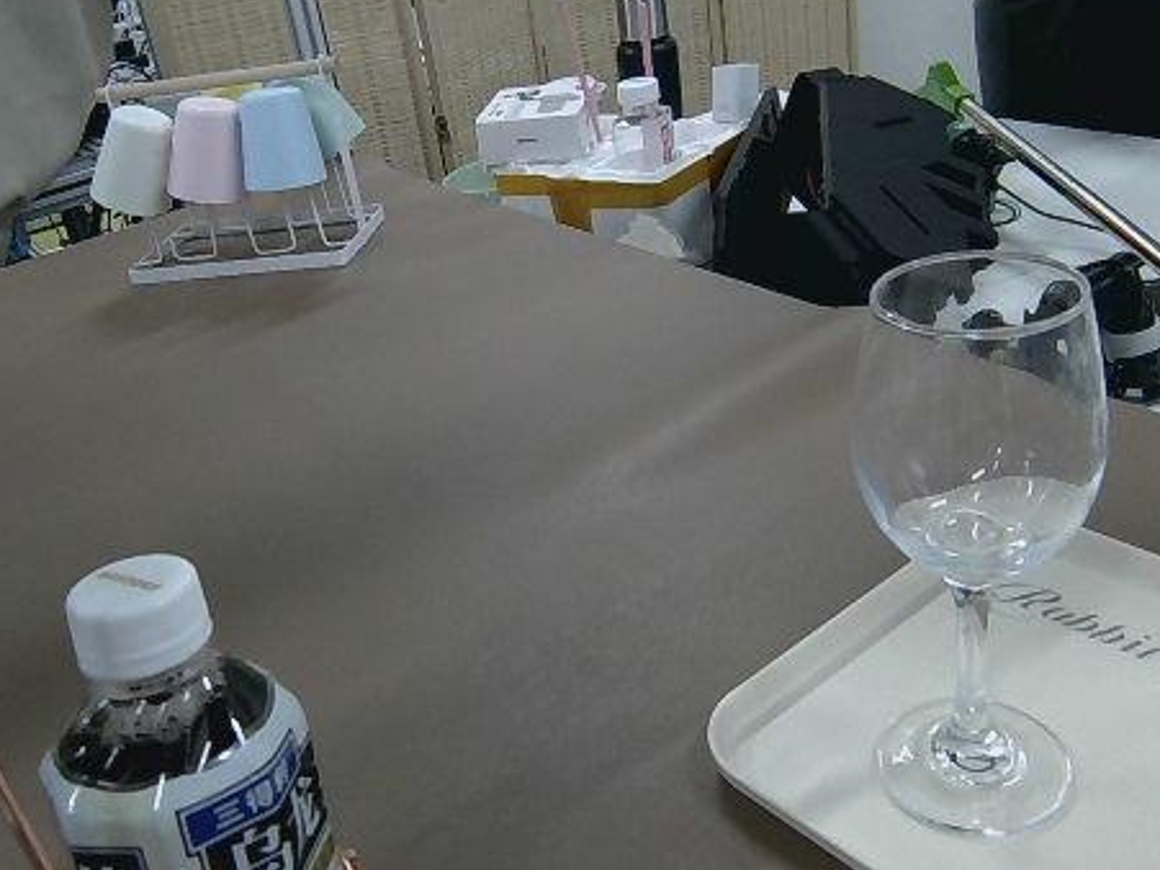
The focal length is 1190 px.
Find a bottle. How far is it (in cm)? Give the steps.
Location: (183, 791)
Edges: (62, 837), (313, 759)
Size in the image = sqrt((313 - 62)^2 + (837 - 759)^2) = 263 px
Real size: about 5.9 cm
Distance from the camera = focal length * real size / size in the image = 1190 * 5.9 / 263 = 26.7 cm
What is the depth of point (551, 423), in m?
0.757
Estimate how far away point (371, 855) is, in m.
0.468
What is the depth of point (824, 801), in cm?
45.1
